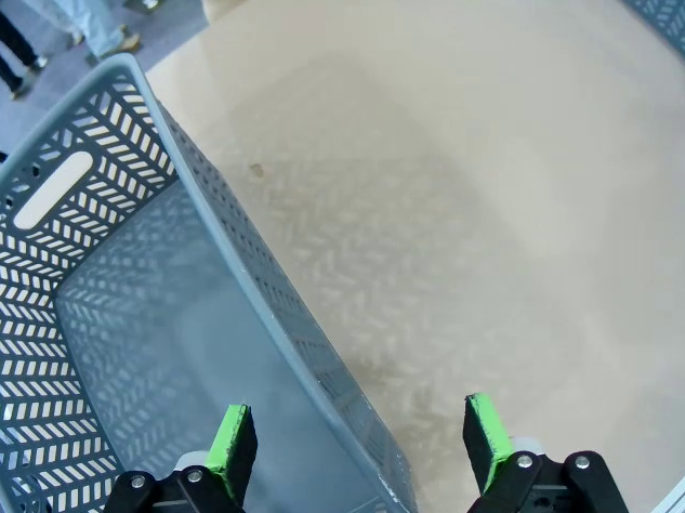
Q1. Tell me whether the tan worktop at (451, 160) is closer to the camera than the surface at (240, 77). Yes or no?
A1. Yes.

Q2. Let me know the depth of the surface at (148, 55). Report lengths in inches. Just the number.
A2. 59.8

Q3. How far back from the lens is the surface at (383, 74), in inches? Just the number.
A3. 11.1

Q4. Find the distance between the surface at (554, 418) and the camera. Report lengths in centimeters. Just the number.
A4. 21.0

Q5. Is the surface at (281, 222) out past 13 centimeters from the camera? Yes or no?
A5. Yes.

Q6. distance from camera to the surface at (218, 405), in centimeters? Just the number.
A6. 24.8

